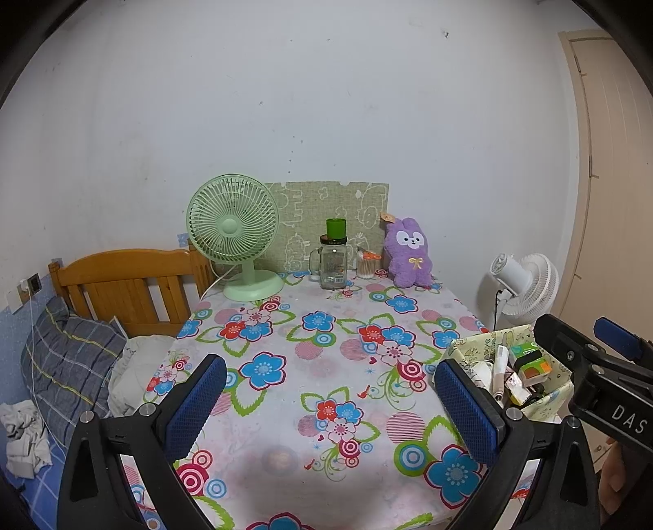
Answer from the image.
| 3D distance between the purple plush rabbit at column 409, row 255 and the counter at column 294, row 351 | 43.5 centimetres |
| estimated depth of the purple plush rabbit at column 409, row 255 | 70.1 centimetres |
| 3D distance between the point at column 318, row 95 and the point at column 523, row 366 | 81.8 centimetres |
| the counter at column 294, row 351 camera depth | 46.8 centimetres |
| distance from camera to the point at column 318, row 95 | 58.9 centimetres |
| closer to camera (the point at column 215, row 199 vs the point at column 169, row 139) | The point at column 215, row 199 |
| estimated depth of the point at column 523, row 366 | 28.3 centimetres |
